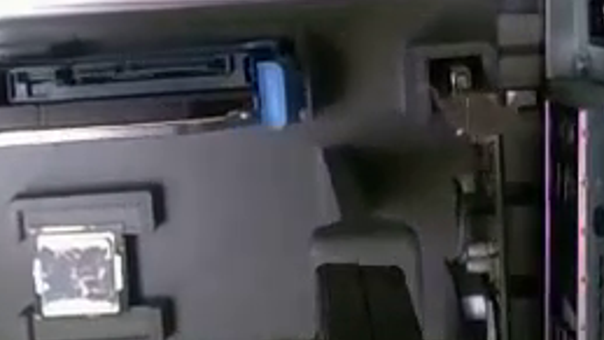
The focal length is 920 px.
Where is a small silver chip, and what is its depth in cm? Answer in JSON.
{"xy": [78, 264], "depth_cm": 36.3}
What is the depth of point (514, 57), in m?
0.38
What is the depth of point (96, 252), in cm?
36.3
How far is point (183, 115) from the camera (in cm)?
22.6
